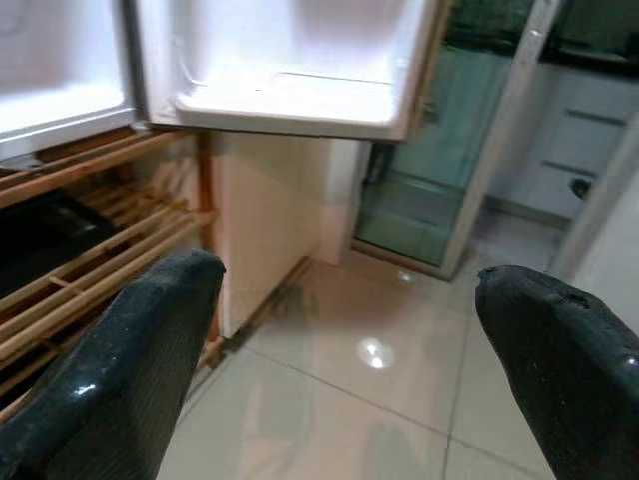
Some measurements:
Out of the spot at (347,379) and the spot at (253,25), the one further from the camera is the spot at (347,379).
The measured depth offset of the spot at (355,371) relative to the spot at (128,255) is 14 in.
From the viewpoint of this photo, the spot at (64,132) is 21 in away.
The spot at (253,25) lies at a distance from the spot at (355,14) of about 5 in.
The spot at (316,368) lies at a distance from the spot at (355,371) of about 4 in.
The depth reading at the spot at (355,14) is 20 in.
